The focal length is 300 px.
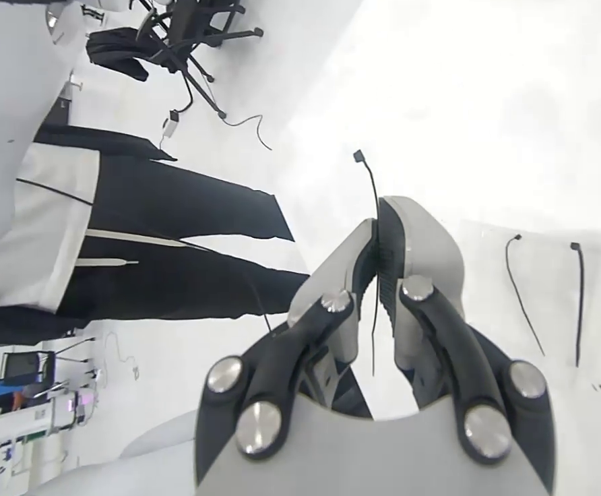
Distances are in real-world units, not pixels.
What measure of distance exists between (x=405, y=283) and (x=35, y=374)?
4.958 metres

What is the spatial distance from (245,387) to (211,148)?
2785 mm

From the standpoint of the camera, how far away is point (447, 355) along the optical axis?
0.222ft

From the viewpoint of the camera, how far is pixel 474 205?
23.6 cm

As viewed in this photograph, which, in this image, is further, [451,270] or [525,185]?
[525,185]

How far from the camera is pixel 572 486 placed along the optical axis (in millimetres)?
182

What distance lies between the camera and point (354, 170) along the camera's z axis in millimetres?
357

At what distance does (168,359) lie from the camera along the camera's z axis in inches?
106.46

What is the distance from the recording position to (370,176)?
0.336 metres

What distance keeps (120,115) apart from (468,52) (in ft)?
16.443

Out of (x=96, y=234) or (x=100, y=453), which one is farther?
(x=100, y=453)

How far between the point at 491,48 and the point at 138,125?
4458 millimetres

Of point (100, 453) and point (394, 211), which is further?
point (100, 453)

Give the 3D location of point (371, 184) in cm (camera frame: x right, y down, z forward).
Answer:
(8.5, -7.5, 33.4)

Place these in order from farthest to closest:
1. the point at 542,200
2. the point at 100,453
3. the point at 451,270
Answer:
1. the point at 100,453
2. the point at 542,200
3. the point at 451,270

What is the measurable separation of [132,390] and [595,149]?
3.620m

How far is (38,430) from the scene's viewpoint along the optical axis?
400.0cm

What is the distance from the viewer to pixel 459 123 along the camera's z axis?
0.816ft

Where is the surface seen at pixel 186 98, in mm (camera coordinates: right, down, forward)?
(-1047, -1474, 3125)

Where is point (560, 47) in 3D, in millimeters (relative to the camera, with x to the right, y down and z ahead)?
(207, -161, 182)

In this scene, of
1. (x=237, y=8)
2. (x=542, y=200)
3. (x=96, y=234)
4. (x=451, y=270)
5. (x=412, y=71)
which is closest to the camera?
(x=451, y=270)

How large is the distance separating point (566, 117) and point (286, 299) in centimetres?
80.5

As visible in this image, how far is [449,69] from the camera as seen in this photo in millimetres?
259
